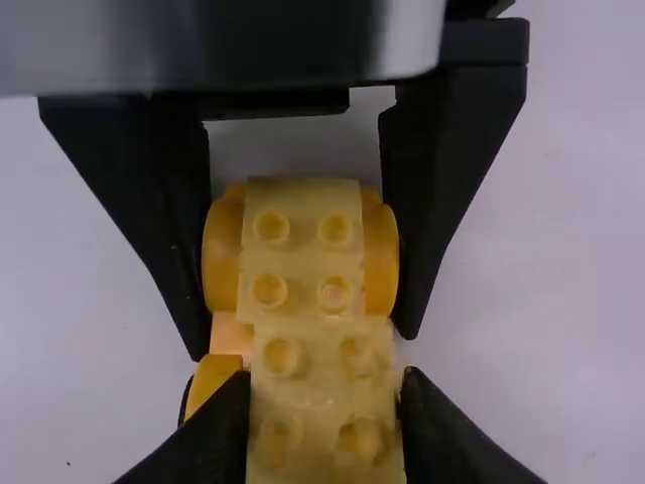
- Depth reading at the surface at (529,399)? In cm, please. No need to be exact.
- 13 cm
- From this vantage point, how far off is the surface at (515,409)? In cm, please. No need to be exact.
- 13 cm
- how far away is the surface at (515,409) from the surface at (286,243)
In cm, please. No need to be exact.
- 9 cm
